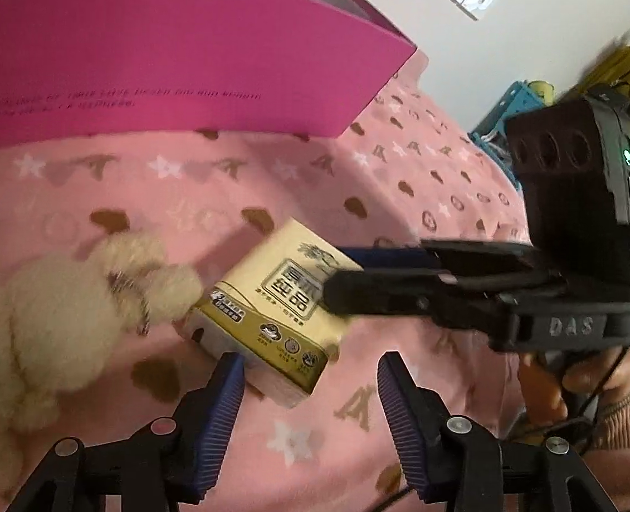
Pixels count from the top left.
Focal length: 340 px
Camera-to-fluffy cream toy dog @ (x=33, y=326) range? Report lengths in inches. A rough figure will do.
3 inches.
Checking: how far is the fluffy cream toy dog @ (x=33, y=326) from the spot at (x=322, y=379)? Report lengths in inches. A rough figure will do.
5 inches.
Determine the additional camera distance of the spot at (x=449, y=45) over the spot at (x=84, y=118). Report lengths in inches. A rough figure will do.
16 inches.
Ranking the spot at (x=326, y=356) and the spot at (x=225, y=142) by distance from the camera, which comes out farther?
The spot at (x=225, y=142).
